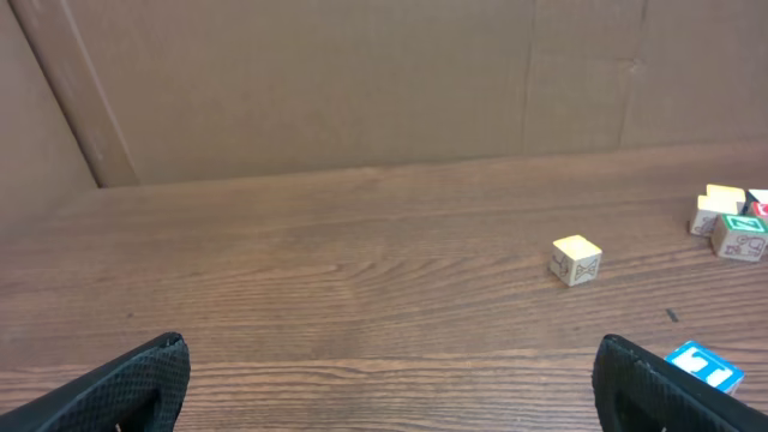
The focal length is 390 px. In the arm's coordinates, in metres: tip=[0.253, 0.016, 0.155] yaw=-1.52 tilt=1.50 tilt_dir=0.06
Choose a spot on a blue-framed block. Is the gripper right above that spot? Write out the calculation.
Blue-framed block: pixel (707, 365)
Spot straight below the gripper: below the picture
Gap right in the picture ≈ 0.182 m
Gap up in the picture ≈ 0.089 m
Picture right, in the arm's axes = (cos(yaw), sin(yaw)) = (cos(-1.52), sin(-1.52)) = (0.051, -0.999)
Picture up, in the arm's axes = (-sin(yaw), cos(yaw)) = (0.999, 0.051)
Move = gap right × picture right + gap up × picture up = 0.182 × (0.051, -0.999) + 0.089 × (0.999, 0.051) = (0.098, -0.177) m
Target = tip + move = (0.253, 0.016) + (0.098, -0.177) = (0.351, -0.161) m
Distance to move = √(0.098² + (-0.177)²) = 0.202 m
Lined up (within 0.02 m)? 0.202 ≥ 0.02, so no
